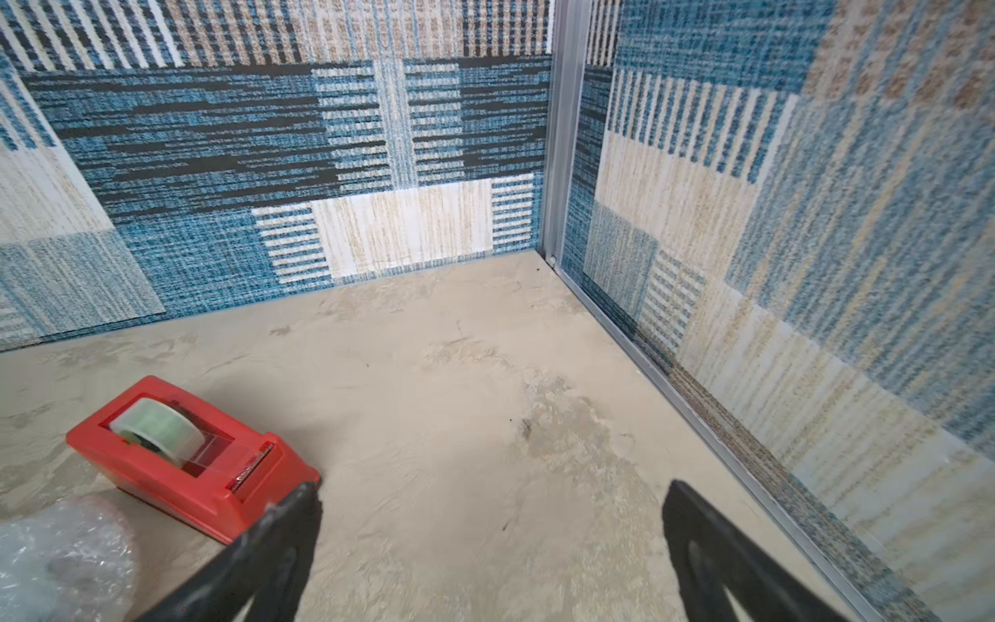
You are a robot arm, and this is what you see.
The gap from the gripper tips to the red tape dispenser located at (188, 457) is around 10.3 in.
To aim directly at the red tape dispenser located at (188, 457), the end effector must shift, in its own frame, down.
